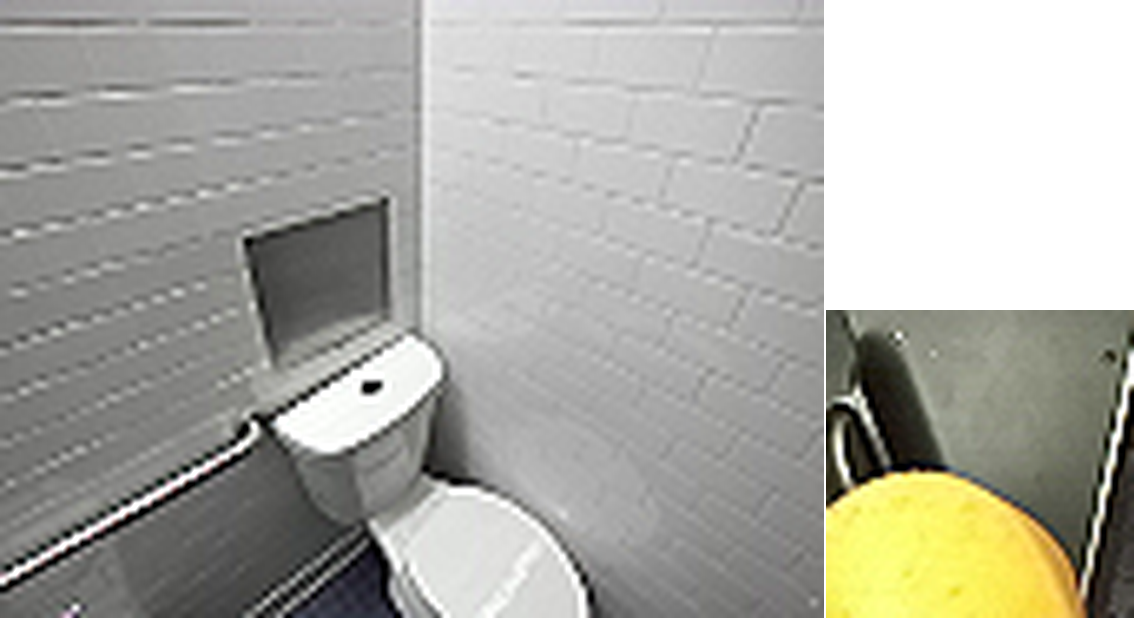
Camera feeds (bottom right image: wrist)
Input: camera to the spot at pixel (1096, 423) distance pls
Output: Roughly 39.6 centimeters.
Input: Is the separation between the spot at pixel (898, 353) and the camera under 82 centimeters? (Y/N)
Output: Y.
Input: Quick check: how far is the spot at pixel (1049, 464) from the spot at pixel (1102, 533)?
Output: Roughly 6.2 centimeters.
